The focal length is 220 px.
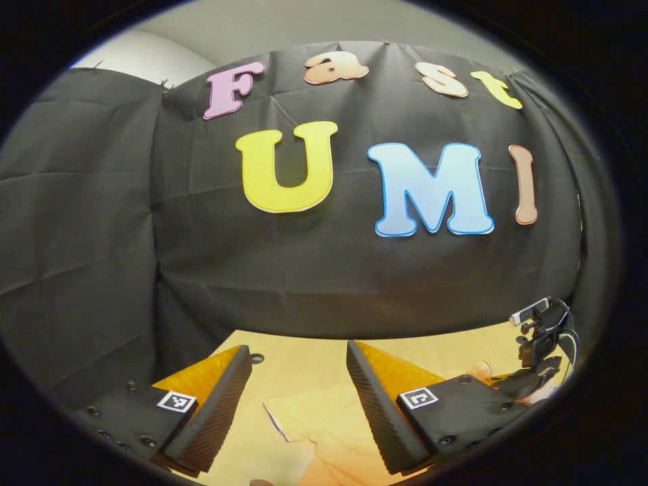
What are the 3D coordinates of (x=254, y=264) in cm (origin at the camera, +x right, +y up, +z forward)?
(-23.2, -8.1, 68.8)

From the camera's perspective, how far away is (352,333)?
0.657 metres

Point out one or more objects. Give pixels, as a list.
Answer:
- square black-and-white markers (175, 401)

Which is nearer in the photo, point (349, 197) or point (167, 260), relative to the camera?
point (349, 197)

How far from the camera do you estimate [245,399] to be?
0.365 metres

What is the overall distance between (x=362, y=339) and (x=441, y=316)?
11.18 inches

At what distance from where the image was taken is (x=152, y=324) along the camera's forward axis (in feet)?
2.254

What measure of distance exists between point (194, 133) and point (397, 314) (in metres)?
1.165

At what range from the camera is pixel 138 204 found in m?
0.695

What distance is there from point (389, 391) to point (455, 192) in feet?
2.260

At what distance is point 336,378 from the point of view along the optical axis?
1.535ft

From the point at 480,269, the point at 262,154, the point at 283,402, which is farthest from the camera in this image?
the point at 262,154

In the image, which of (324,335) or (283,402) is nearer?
(283,402)

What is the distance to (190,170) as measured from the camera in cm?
72.0

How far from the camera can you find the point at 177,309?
2.464ft

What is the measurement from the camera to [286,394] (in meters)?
0.400

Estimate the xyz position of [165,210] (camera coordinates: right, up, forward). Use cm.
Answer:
(-67.4, 16.7, 73.7)

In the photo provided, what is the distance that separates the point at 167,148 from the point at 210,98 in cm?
37.3
